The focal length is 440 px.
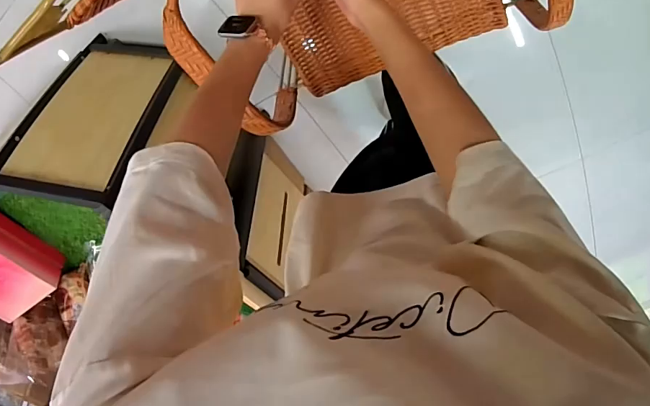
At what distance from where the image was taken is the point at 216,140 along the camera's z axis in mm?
417

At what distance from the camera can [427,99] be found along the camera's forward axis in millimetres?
383

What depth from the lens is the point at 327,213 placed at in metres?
0.642

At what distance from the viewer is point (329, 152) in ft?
4.911

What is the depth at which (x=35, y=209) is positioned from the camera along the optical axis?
0.874 m

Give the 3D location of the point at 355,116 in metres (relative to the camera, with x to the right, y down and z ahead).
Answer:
(0.101, -0.281, 1.428)

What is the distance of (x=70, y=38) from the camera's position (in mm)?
1218

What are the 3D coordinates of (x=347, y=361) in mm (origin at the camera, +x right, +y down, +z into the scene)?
(13, 84, 225)

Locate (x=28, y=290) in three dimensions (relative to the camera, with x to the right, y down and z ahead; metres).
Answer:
(-0.772, 0.232, 0.954)

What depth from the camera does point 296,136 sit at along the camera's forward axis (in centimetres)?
148.4

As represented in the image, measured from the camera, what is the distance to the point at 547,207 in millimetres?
292

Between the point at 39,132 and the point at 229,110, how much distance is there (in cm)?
65.5

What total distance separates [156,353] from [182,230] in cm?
10.1

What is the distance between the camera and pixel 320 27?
752 millimetres
